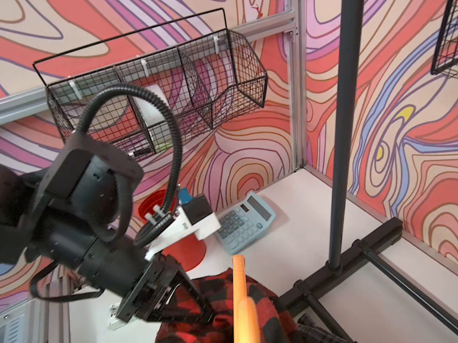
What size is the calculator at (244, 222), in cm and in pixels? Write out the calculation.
Actual size ≈ 14.7 cm
Endpoints: (221, 242), (267, 204)
Size in the image = √((267 - 221)² + (242 - 204)²) = 60 px
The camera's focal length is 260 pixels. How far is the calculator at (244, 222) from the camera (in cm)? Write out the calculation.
Depth = focal length · actual size / size in the image = 260 · 14.7 / 60 = 63.7 cm
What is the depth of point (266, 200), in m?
0.75
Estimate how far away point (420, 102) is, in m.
0.50
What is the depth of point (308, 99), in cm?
74.7
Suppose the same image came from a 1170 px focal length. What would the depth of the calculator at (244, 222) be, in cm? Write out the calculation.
Depth = focal length · actual size / size in the image = 1170 · 14.7 / 60 = 286.6 cm
